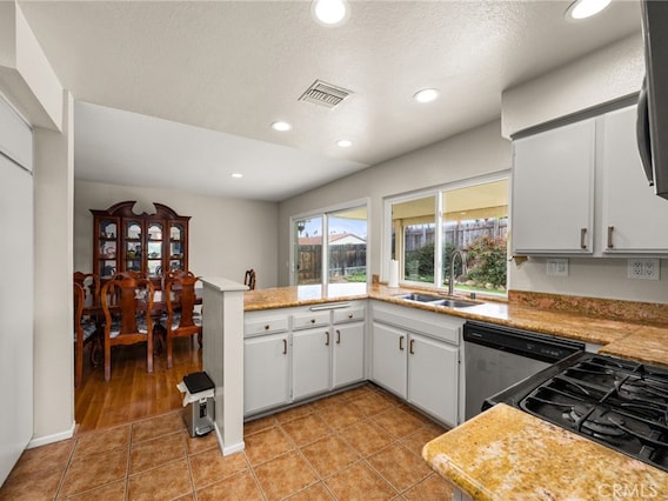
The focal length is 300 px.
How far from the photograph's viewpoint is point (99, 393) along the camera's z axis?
2.62 metres

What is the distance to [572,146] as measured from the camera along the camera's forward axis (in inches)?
71.2

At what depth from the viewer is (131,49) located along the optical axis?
5.35 feet

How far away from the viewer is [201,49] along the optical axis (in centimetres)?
164

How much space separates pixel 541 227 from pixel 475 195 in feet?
2.99

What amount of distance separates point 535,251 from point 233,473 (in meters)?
2.28

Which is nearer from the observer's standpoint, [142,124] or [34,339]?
[34,339]

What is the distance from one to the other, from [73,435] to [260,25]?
9.17ft

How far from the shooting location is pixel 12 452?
1.63m

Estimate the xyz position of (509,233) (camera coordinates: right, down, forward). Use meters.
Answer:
(1.32, -0.13, 2.30)

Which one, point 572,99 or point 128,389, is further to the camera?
point 128,389

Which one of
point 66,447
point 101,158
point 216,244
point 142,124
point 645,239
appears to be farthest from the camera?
point 216,244

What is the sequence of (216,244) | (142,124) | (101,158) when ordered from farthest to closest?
(216,244)
(101,158)
(142,124)

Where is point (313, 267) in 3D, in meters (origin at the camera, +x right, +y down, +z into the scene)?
(-0.38, 0.31, 5.44)

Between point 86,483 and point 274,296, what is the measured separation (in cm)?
152

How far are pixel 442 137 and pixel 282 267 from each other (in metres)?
4.23

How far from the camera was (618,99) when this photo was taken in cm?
164

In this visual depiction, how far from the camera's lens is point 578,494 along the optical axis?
1.56 feet

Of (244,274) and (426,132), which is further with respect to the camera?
(244,274)

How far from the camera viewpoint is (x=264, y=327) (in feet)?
7.16

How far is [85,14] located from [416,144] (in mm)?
2555

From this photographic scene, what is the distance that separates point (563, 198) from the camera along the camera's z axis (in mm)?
1844

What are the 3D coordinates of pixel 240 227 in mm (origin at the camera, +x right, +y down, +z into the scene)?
(-1892, -462, 6059)
